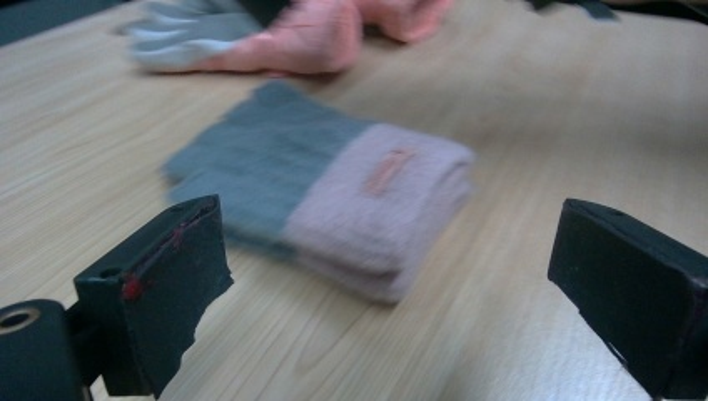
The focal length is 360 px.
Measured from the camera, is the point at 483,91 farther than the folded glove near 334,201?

yes

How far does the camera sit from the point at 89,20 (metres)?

Looks like 0.424 metres.

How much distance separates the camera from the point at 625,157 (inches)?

I'd say 8.1 inches.

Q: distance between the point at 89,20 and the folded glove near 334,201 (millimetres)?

~453 millimetres

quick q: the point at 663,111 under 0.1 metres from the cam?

no

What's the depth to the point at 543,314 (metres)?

Its depth is about 0.144 metres.

